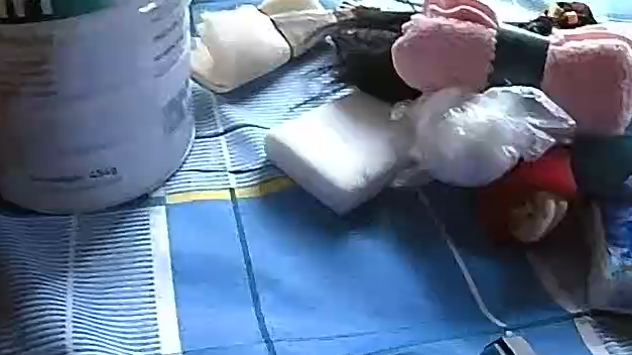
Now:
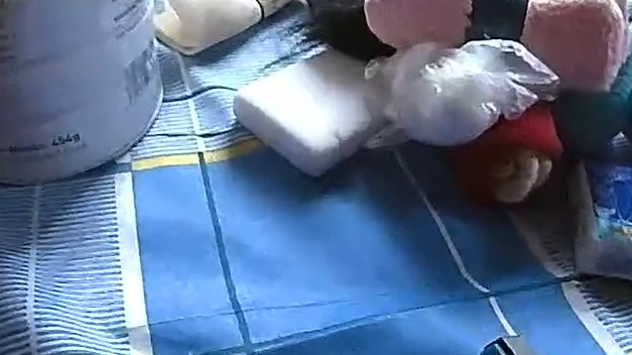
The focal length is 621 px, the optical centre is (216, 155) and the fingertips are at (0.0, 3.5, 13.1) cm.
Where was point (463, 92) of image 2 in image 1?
[485, 136]
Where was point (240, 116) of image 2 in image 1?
[271, 154]
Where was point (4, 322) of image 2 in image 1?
[43, 346]
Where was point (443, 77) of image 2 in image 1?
[466, 120]
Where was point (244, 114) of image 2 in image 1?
[275, 152]
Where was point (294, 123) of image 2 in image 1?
[324, 163]
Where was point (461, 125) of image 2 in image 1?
[482, 167]
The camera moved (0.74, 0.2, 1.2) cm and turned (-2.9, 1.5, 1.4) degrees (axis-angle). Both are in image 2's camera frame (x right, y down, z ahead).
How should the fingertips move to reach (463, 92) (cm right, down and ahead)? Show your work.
Same point in image 1: (485, 136)
Lens distortion: too large to triangulate
Depth ≈ 23.9 cm
Right of the camera ≈ 10.1 cm
Down from the camera ≈ -2.6 cm
Offset = (right, down, depth) − fingertips = (10.1, -2.6, 23.9) − (0.0, 3.5, 13.1) = (10.1, -6.1, 10.8) cm
If I closed now, would that point be between the fingertips? no
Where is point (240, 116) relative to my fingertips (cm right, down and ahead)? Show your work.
Same point in image 1: (271, 154)
Lens distortion: small
Without the rotation = (271, 154) rotated by (2.9, -1.5, -1.4) degrees = (254, 121)
Shift in x = 254 − 240 = 14 px
Pixels from centre = 254 − 216 = 38 px
Depth = (focal length × move right − pixels from centre × move ahead) / shift = (621 × 0.74 − 38 × 1.2) / 14 = (459.54 − 45.6) / 14 = 413.94 / 14 = 29.6 cm
Right of the camera = (x − centre x) × depth / focal length = (240 − 216) × 29.6 / 621 = 1.1 cm
Down from the camera = (y − centre y) × depth / focal length = (116 − 155) × 29.6 / 621 = -1.9 cm
Offset = (right, down, depth) − fingertips = (1.1, -1.9, 29.6) − (0.0, 3.5, 13.1) = (1.1, -5.4, 16.5) cm
If I closed now, would that point be between the fingertips? no
